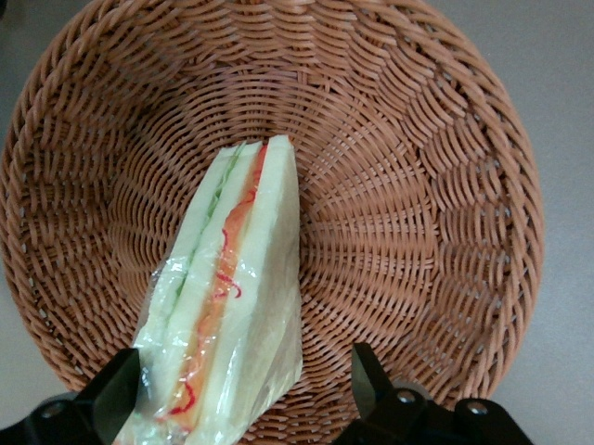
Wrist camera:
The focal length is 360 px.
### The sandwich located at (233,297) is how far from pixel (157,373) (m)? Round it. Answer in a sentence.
In the real scene, pixel (157,373) and the sandwich located at (233,297) are separated by 0.04 meters, point to point.

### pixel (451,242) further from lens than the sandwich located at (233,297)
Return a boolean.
true

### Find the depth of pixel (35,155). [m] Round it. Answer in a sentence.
The estimated depth of pixel (35,155) from the camera is 0.20 meters.

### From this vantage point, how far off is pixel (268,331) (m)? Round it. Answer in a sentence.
Seen from the camera, pixel (268,331) lies at a depth of 0.15 meters.

